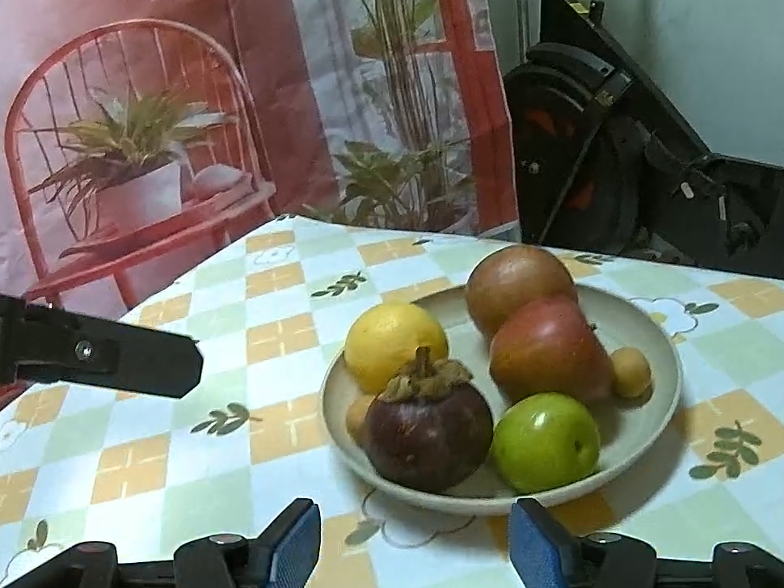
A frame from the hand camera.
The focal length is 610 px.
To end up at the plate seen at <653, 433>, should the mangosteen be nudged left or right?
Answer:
right
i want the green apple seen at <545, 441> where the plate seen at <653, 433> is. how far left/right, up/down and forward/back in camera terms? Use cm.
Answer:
right: 5.5, up: 0.0, forward: 1.5
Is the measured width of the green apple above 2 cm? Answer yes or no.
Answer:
Yes
